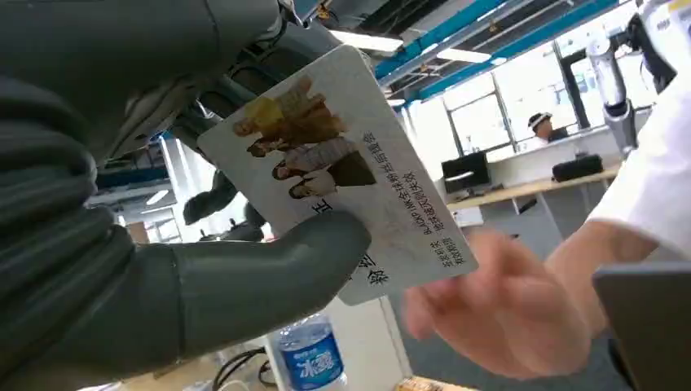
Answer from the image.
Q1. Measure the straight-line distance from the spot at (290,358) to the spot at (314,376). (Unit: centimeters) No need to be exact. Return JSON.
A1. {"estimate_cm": 3}

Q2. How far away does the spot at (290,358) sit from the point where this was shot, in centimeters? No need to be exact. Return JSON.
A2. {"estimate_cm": 36}

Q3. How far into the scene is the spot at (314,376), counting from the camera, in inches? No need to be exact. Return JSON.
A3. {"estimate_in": 14}

